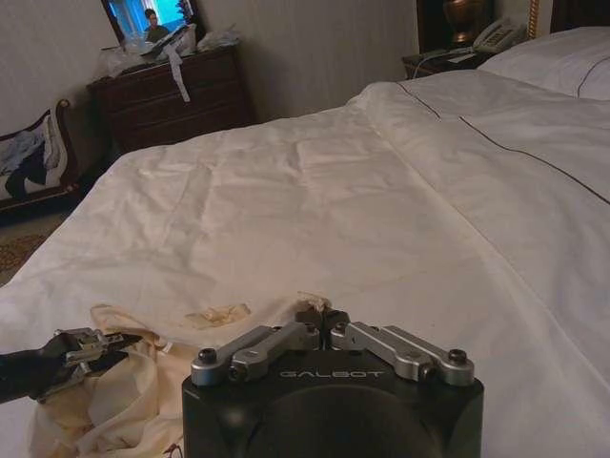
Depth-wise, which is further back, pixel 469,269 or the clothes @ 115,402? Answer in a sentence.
Between pixel 469,269 and the clothes @ 115,402, the greater distance from the camera belongs to pixel 469,269.
